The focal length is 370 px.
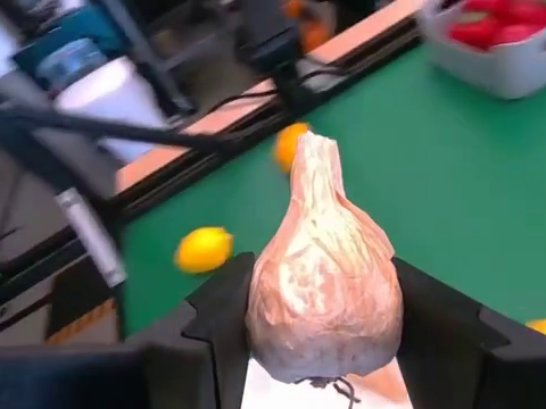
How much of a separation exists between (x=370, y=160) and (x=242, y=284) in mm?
422

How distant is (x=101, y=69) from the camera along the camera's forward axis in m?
2.171

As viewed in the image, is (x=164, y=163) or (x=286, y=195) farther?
(x=164, y=163)

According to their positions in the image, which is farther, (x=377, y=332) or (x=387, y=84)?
(x=387, y=84)

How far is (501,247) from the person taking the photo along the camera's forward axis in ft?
1.093

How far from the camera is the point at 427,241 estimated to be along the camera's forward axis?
0.370m

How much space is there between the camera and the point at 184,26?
3.018 metres

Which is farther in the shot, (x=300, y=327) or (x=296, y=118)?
(x=296, y=118)

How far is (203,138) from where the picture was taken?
1.901ft

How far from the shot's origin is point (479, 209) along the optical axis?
36.7 cm

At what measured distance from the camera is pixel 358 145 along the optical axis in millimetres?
505

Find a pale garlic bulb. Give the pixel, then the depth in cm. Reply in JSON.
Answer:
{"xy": [323, 285], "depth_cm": 8.4}

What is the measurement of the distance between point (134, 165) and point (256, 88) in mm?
281

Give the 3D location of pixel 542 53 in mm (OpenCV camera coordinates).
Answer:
(296, -166, 390)

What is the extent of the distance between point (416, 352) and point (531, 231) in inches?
12.77

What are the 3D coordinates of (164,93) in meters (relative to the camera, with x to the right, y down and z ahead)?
(-0.771, -0.789, 2.665)

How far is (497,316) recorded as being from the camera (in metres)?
0.068

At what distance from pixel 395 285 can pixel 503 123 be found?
433 millimetres
